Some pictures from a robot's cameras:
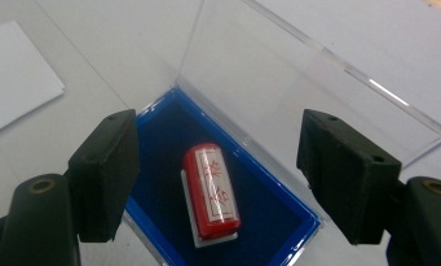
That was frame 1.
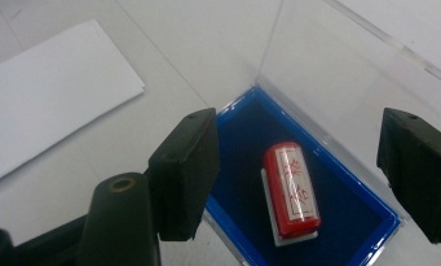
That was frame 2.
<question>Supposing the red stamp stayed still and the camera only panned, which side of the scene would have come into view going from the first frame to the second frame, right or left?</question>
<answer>left</answer>
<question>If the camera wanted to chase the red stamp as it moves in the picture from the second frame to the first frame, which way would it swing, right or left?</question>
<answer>left</answer>
